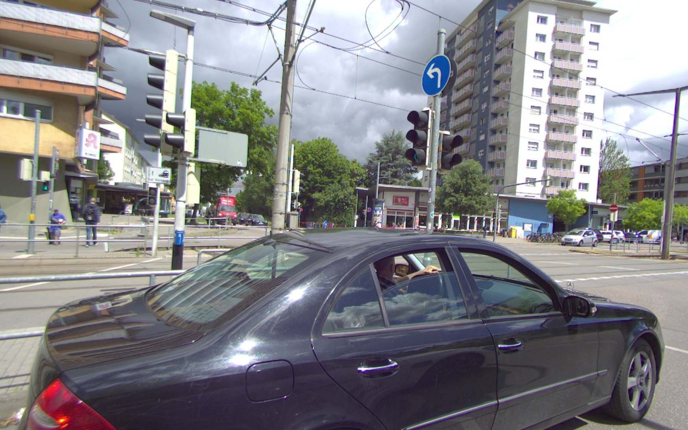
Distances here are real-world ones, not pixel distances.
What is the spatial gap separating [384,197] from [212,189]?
3113 cm

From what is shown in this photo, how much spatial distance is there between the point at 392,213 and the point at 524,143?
2479 cm

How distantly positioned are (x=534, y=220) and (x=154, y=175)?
5840 centimetres

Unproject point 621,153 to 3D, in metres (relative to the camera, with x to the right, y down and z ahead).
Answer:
(56.66, -12.12, 80.47)

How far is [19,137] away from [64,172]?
17.1 feet

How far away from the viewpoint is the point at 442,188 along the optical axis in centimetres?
4827

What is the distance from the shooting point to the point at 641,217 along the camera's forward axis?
5558 cm

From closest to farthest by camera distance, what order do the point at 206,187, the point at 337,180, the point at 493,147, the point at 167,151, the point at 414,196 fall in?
1. the point at 167,151
2. the point at 206,187
3. the point at 414,196
4. the point at 337,180
5. the point at 493,147

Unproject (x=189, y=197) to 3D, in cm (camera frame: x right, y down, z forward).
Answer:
(-231, -25, 573)

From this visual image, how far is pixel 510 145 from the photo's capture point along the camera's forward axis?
63684 mm

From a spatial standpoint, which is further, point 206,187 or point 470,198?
point 470,198

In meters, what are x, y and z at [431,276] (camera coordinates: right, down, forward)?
(0.80, 0.54, 3.55)

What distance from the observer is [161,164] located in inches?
477

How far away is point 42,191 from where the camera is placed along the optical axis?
21300 mm

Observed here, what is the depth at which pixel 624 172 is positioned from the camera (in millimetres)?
78781

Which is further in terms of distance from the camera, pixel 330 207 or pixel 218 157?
pixel 330 207

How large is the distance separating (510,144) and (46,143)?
61416 mm

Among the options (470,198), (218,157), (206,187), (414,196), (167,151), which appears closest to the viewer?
(167,151)

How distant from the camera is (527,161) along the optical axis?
62755 mm

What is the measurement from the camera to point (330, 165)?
6092cm

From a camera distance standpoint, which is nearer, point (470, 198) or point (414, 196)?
point (470, 198)

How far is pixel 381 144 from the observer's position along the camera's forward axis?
3062 inches

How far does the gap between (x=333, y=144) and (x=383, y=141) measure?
62.9 feet
